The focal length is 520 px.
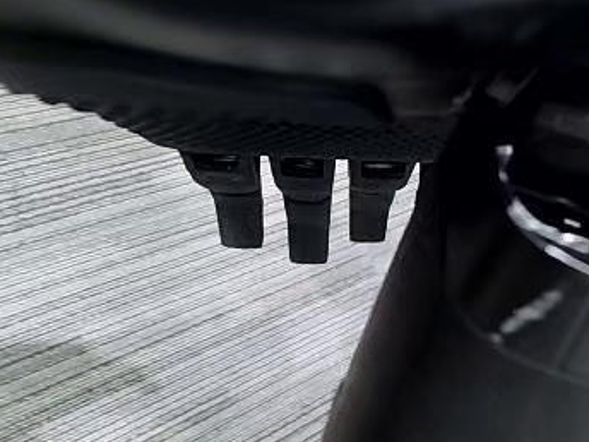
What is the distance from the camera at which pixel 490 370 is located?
57 millimetres

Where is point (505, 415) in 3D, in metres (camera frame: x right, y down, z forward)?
(0.025, 0.023, 0.058)

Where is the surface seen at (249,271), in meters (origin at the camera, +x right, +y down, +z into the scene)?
(-0.052, 0.061, 0.637)

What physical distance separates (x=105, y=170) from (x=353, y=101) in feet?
1.932

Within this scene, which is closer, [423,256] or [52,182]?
[423,256]

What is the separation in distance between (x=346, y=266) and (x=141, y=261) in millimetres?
247

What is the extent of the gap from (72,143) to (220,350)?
274 millimetres

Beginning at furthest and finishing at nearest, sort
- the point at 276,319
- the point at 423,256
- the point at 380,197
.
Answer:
the point at 276,319, the point at 380,197, the point at 423,256

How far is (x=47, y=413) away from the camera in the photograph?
1.778ft

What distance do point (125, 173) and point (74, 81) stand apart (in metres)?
0.575

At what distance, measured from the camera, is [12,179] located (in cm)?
58.0

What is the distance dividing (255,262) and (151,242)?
0.388ft

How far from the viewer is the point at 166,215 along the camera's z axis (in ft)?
2.039

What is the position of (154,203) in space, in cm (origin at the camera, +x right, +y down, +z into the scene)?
(-15.3, -1.9, 62.0)

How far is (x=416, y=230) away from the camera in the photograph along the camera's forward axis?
0.068 meters

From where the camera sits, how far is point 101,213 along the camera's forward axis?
600mm

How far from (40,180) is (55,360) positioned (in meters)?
0.184

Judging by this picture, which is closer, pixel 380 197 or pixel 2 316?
pixel 380 197

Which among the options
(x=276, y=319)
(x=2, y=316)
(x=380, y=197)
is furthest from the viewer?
(x=276, y=319)

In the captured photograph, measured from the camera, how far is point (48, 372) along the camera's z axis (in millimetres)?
551

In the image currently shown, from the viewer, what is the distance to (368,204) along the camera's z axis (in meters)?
0.157

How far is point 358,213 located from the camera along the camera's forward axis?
0.168 m

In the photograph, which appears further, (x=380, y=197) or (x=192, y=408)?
(x=192, y=408)
